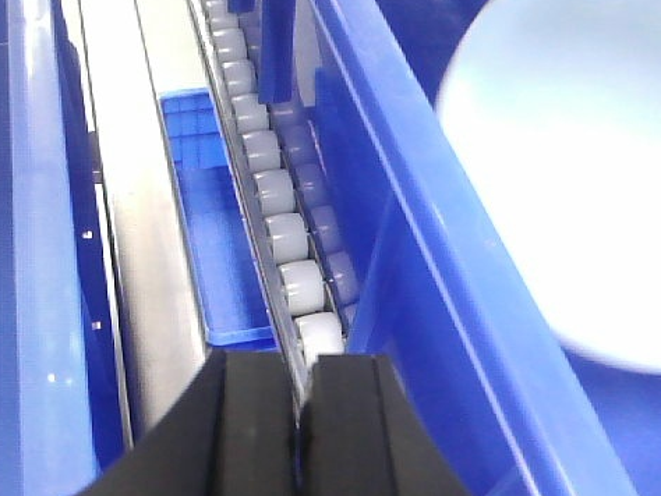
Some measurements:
Prompt: When you look at this photo, can you tell me which of the two, the steel rail at pixel (134, 211) or the point at pixel (272, 181), is positioned farther away from the camera that took it?
Response: The point at pixel (272, 181).

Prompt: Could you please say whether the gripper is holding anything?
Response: The gripper doesn't appear to be holding anything.

Prompt: How far do you reckon the point at pixel (272, 181) is from the steel rail at pixel (134, 211)? Report lengths in m. Round it.
Response: Around 0.11 m.

Prompt: which one closer to camera, the blue crate at pixel (431, 310) or the point at (469, 151)?
Response: The blue crate at pixel (431, 310).

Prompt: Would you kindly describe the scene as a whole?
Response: The view looks down past the dark gripper at several blue plastic surfaces and metal rails. A line of whitish rollers runs along one rail, with a blue container visible beyond it. On the right, a large, pale, rounded object sits against more blue plastic.

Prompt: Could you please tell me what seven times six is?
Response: Forty-two

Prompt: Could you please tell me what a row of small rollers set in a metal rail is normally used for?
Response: Sliding boxes or bins along easily

